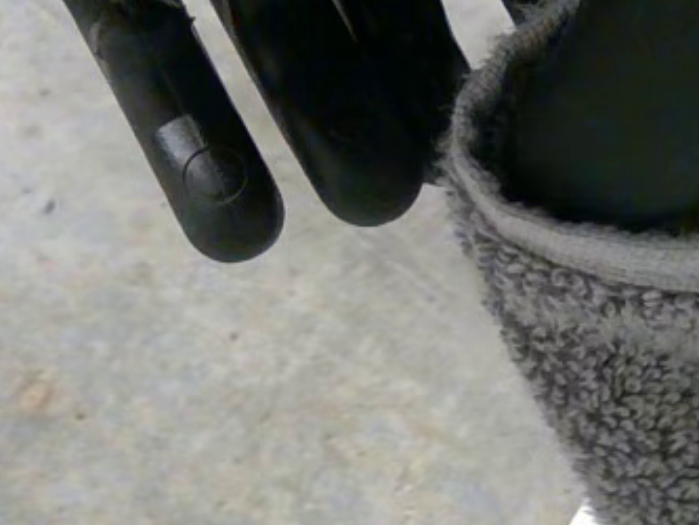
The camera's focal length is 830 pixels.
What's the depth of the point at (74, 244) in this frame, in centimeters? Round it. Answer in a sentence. The depth of the point at (74, 244) is 66cm.
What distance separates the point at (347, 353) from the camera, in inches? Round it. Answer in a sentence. The point at (347, 353) lies at roughly 27in from the camera.
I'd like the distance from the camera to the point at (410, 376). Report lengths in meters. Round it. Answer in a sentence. Seen from the camera, the point at (410, 376) lies at a depth of 0.68m.
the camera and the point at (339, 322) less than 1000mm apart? Yes
